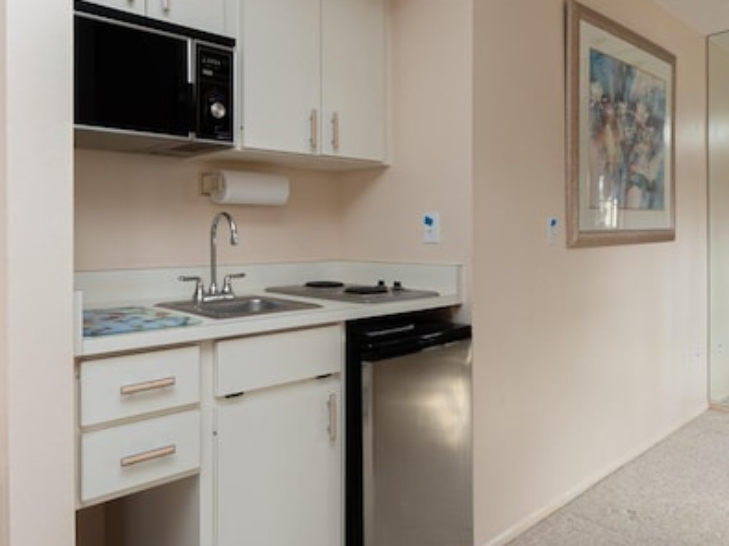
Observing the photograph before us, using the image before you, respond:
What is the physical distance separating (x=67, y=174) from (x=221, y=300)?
3.22 feet

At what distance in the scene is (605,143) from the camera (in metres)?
3.05

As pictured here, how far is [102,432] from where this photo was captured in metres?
1.42

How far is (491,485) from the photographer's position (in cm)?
243

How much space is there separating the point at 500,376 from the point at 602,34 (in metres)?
1.84

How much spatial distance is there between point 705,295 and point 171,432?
3882mm

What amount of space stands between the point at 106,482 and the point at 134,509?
0.55 metres

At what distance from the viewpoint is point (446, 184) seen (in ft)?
7.61

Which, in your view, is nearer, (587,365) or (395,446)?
(395,446)

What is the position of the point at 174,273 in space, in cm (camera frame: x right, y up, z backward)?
(-70, 0, -214)

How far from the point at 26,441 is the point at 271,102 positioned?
1337 mm

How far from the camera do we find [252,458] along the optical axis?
1.74 m

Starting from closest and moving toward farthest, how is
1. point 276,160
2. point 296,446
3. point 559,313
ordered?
point 296,446 < point 276,160 < point 559,313

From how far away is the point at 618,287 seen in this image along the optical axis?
3229 mm

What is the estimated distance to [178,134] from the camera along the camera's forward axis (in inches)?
68.9

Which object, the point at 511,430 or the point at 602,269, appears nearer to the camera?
the point at 511,430

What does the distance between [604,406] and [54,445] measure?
2.68 metres

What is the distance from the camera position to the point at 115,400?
1430mm

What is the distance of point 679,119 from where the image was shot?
375cm

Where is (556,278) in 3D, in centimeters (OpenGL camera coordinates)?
(87, -2, -275)

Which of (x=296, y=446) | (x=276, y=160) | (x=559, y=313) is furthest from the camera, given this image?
(x=559, y=313)

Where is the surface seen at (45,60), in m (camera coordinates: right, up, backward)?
(-0.66, 0.44, -1.18)

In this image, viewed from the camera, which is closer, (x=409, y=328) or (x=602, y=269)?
(x=409, y=328)
